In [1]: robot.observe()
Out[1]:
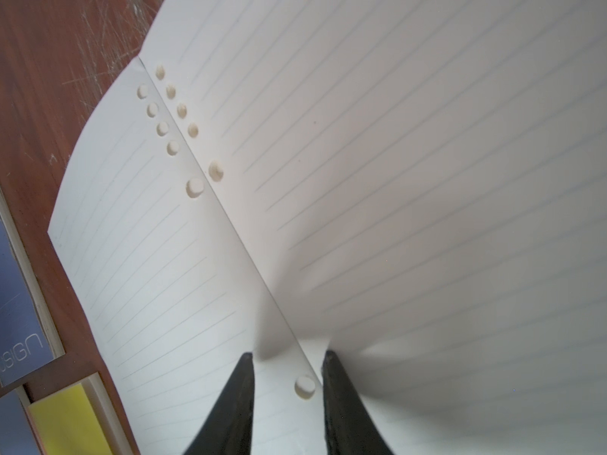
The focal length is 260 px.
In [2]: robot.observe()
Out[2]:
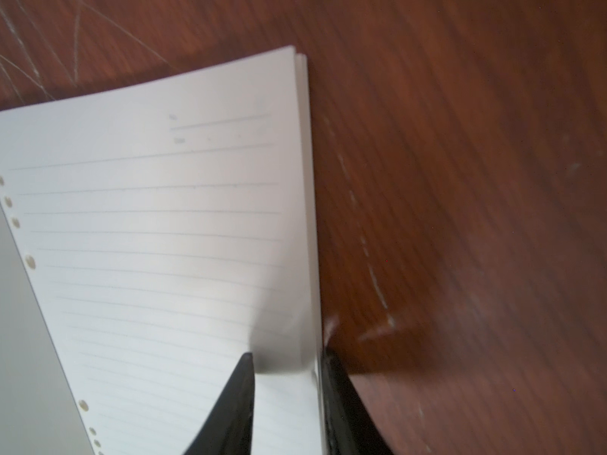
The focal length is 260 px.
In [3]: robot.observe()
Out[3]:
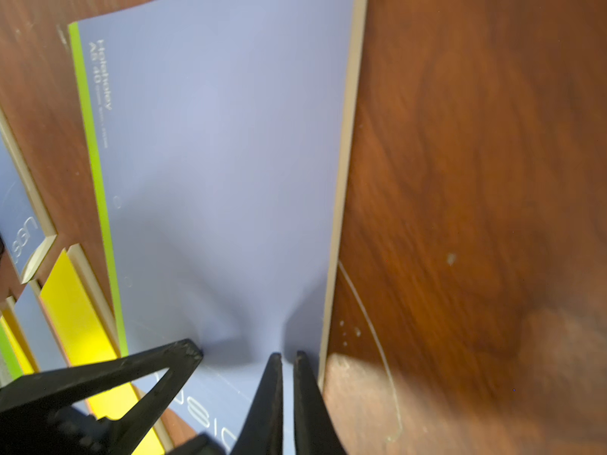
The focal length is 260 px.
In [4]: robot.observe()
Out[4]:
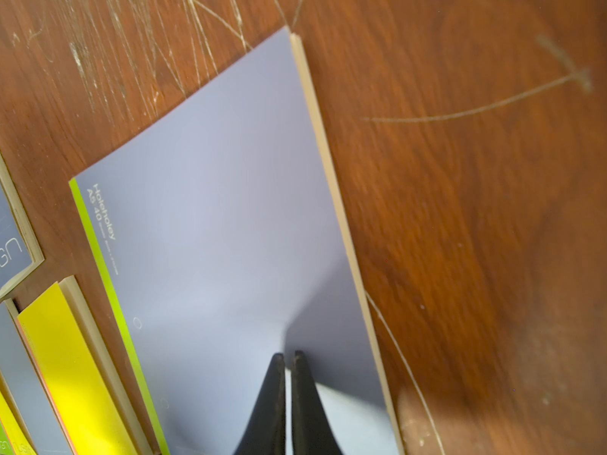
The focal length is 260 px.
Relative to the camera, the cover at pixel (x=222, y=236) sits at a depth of 10.4 centimetres.
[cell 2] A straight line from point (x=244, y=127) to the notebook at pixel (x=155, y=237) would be 5.3 centimetres long.
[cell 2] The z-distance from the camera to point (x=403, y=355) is 8.7 centimetres.
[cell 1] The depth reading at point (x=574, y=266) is 6.4 centimetres.
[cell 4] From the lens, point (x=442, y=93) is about 6.4 centimetres away.
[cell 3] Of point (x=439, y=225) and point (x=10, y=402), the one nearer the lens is point (x=439, y=225).
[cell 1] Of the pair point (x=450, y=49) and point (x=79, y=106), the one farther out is point (x=79, y=106).
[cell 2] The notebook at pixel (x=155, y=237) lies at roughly 9.6 centimetres from the camera.
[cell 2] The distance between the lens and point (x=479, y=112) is 6.3 centimetres.
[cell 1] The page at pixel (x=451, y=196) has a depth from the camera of 7.3 centimetres.
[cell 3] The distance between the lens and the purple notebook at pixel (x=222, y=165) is 10.0 centimetres.
